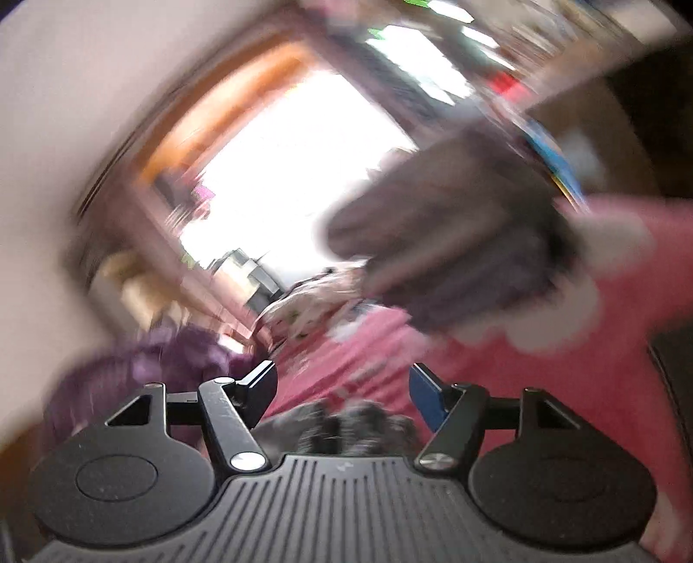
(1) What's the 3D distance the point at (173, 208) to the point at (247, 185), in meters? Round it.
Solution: 1.2 m
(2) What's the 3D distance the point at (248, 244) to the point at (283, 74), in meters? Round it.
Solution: 2.1 m
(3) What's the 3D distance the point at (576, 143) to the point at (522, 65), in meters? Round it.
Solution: 0.5 m
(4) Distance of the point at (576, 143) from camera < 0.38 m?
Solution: Nope
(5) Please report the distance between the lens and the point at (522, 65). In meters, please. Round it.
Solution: 0.9 m
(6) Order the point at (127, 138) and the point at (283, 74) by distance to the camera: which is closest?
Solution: The point at (127, 138)
